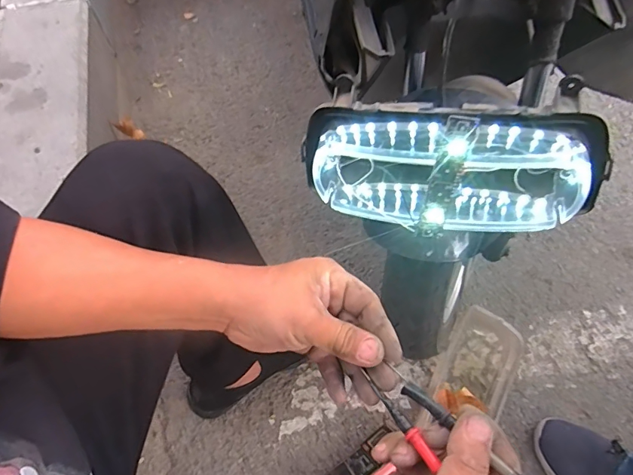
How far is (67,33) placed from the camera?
99.0 cm

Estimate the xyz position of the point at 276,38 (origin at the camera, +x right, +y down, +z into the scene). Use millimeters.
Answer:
(-114, -563, 1225)

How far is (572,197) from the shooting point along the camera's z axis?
1.382 feet

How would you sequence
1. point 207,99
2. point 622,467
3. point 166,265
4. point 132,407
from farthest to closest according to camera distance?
point 207,99 → point 622,467 → point 132,407 → point 166,265

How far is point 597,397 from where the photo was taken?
0.751 metres

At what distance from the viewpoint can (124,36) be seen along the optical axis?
1.230 m

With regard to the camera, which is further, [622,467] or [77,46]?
[77,46]

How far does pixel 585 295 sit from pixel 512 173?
1.811ft

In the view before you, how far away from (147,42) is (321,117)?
985mm

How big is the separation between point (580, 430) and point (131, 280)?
72.2 cm

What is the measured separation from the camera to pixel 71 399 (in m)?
0.394

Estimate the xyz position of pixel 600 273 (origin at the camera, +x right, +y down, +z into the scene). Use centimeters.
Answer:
(56.5, 7.1, 85.8)

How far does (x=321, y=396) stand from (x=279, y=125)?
641 millimetres

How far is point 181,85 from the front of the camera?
3.775 feet

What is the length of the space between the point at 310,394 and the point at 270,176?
492 millimetres

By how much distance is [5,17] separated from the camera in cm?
100.3

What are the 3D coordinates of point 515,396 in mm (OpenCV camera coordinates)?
(351, 279, 760)

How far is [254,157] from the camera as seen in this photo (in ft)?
3.386

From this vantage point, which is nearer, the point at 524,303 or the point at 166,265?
the point at 166,265

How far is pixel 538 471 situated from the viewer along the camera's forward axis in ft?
2.324

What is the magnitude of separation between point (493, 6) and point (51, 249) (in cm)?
60.3

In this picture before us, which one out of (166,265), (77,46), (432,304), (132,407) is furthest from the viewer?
(77,46)
